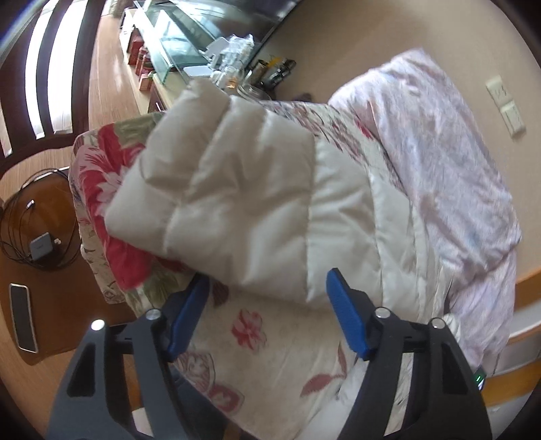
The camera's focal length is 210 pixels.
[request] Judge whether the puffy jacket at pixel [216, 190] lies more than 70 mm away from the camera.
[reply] yes
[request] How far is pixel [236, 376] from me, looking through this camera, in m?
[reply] 0.104 m
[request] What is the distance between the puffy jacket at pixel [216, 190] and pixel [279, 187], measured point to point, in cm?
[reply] 4.9 cm
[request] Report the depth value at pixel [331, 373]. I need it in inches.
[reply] 5.6 in
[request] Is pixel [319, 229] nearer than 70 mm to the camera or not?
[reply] no
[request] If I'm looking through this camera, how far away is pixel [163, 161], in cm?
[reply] 9.6 cm
